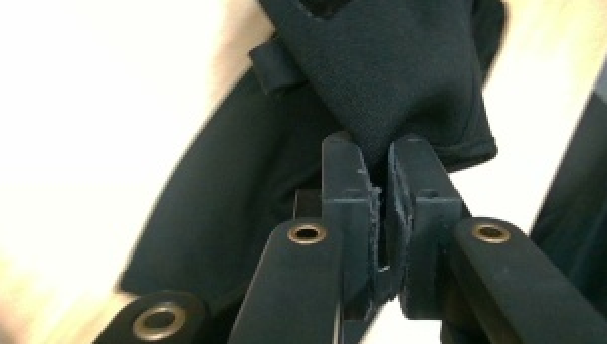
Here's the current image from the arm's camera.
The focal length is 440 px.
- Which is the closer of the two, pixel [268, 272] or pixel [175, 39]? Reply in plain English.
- Pixel [268, 272] is closer to the camera.
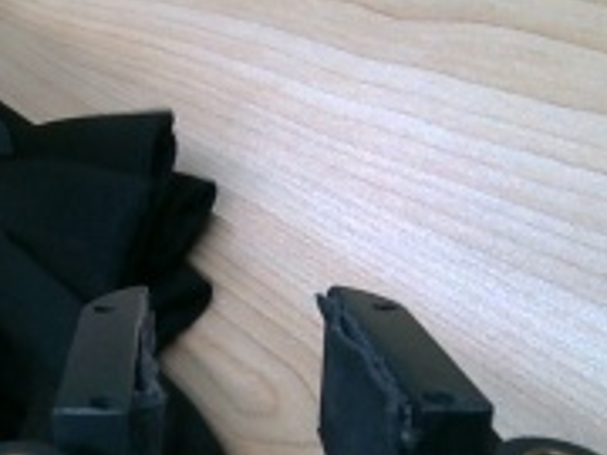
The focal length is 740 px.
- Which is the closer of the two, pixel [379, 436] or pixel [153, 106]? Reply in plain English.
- Pixel [379, 436] is closer to the camera.
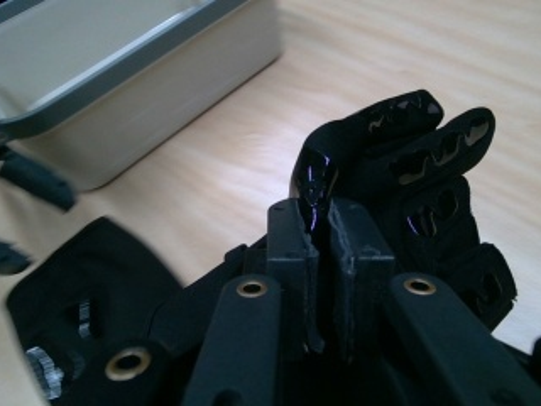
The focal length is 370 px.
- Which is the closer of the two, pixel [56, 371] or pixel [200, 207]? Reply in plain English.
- Pixel [56, 371] is closer to the camera.
